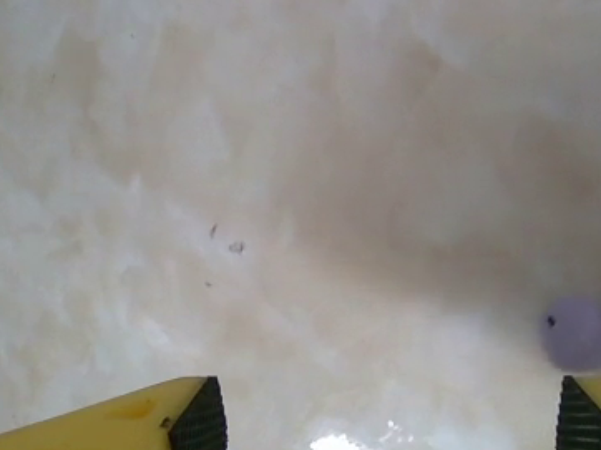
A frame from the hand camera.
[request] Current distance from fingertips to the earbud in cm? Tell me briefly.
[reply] The straight-line distance between the gripper tips and the earbud is 6.3 cm.
